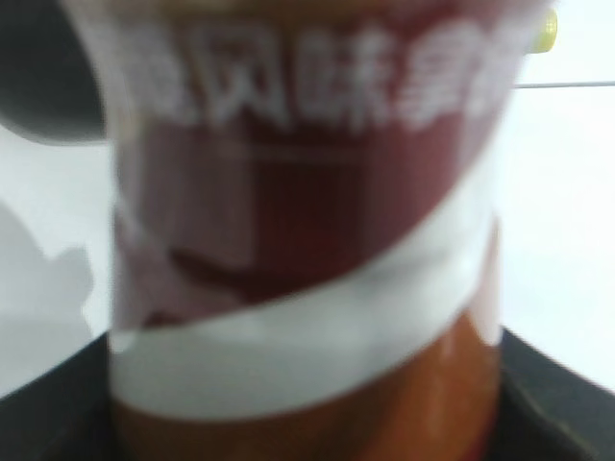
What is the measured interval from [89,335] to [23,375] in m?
0.034

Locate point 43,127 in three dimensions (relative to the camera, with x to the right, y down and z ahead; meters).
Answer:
(-0.092, -0.030, 0.165)

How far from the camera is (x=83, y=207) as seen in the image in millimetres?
194

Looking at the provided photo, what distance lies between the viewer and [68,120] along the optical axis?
0.161m

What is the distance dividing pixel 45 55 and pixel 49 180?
58 millimetres

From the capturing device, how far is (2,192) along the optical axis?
16.0cm

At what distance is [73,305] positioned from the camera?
0.190 m

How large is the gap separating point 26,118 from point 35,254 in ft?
0.161

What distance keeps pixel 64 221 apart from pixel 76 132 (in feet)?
0.124

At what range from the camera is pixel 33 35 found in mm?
133

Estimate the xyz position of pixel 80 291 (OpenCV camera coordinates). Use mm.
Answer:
(-93, 32, 193)

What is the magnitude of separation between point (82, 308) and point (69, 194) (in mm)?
47

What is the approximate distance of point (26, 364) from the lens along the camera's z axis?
168 millimetres

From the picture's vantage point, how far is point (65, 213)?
7.34 inches

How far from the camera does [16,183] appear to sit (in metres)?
0.165

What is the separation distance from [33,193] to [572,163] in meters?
0.313

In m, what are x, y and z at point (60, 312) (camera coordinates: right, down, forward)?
(-0.096, 0.038, 0.184)

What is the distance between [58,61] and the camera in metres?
0.139
